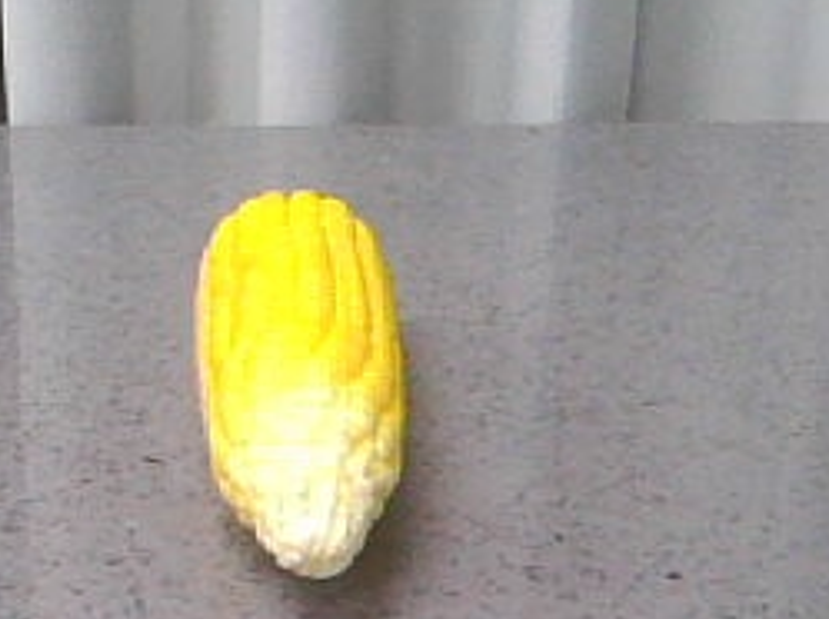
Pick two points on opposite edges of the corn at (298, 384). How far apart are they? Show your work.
Real span ~ 4.5 cm
Edges: (201, 393), (407, 376)
Span in the image = sqrt((407 - 201)**2 + (393 - 376)**2) = 207 px
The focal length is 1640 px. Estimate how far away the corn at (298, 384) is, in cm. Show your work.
Depth = focal length * real span / span in the image = 1640 * 4.5 / 207 = 35.7 cm
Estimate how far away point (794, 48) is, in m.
0.719
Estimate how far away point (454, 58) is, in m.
0.724
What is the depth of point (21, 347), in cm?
47.4
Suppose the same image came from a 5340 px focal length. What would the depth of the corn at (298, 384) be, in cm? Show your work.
Depth = focal length * real span / span in the image = 5340 * 4.5 / 207 = 116.1 cm
